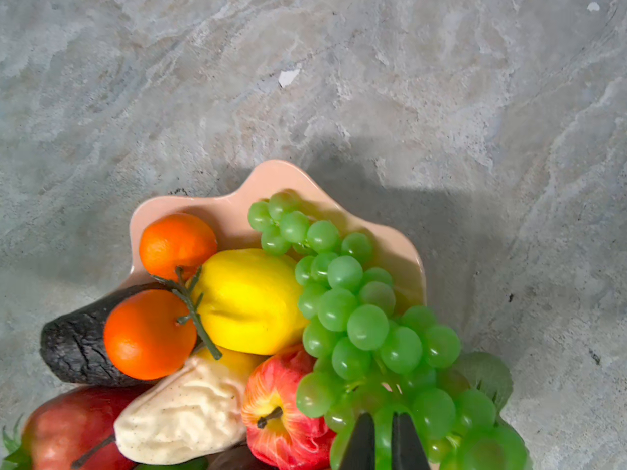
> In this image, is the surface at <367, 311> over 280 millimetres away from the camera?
No
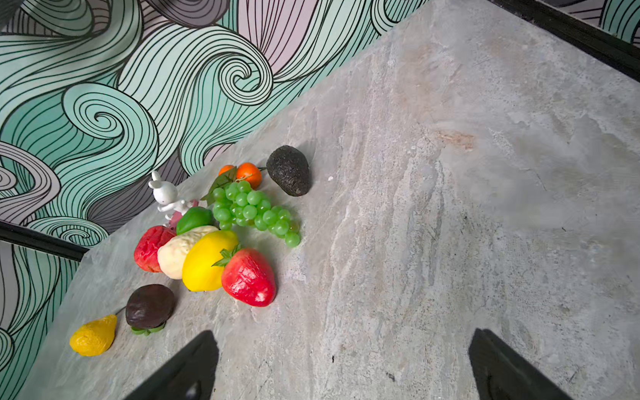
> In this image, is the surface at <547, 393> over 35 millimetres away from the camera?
Yes
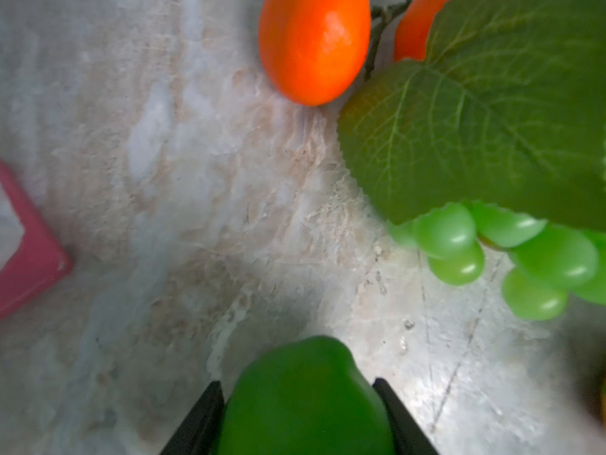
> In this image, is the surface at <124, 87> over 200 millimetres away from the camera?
No
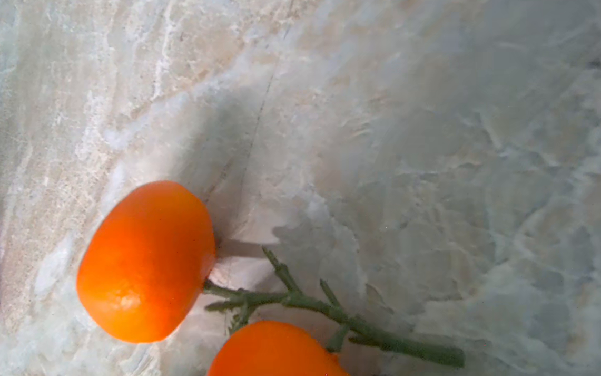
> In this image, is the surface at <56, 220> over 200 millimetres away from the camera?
No
